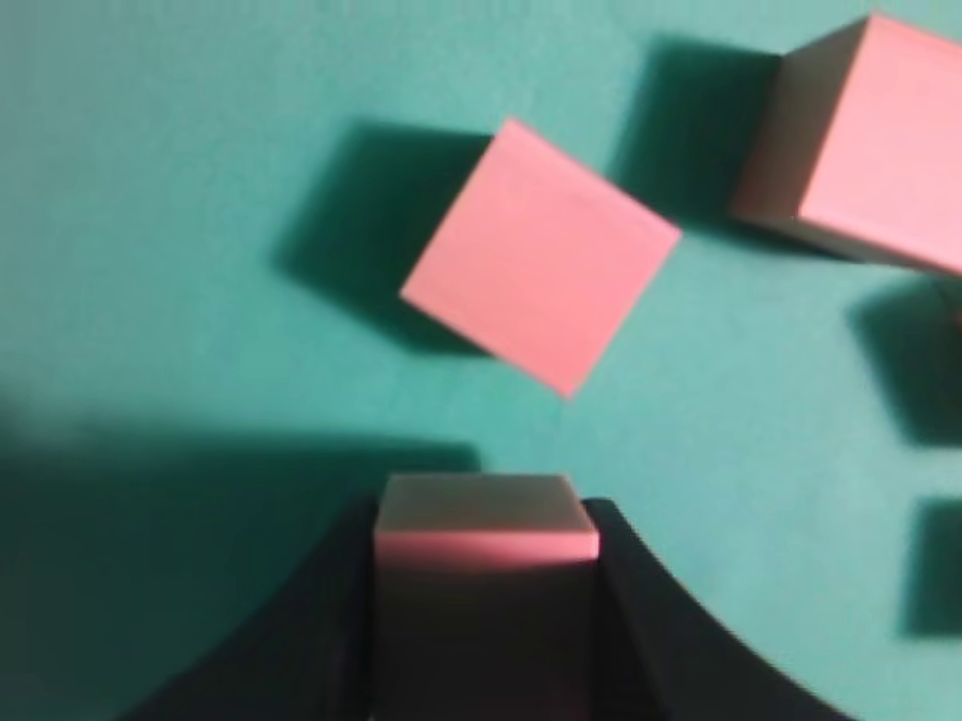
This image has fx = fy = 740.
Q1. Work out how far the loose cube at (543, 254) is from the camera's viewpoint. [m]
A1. roughly 0.110 m

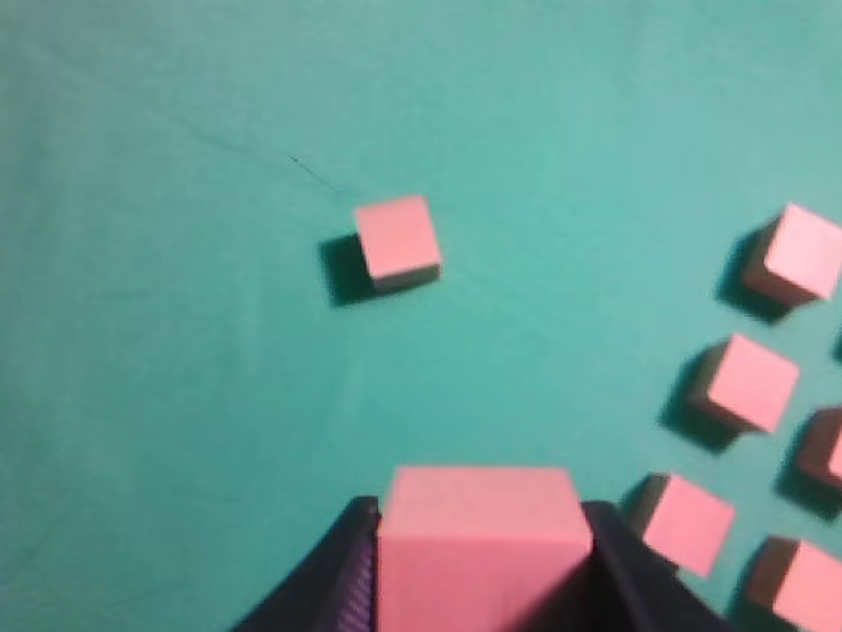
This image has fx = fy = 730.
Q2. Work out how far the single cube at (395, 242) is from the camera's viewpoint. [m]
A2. roughly 0.311 m

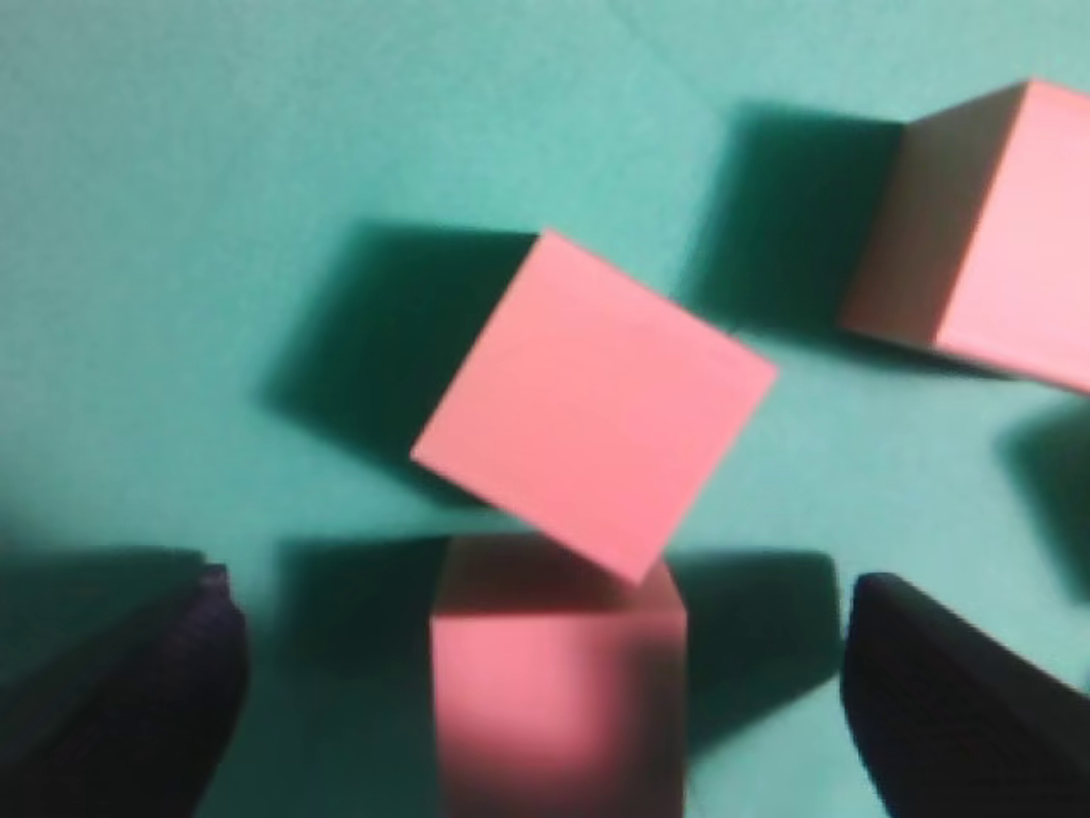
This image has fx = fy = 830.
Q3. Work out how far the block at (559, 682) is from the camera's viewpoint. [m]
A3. roughly 0.099 m

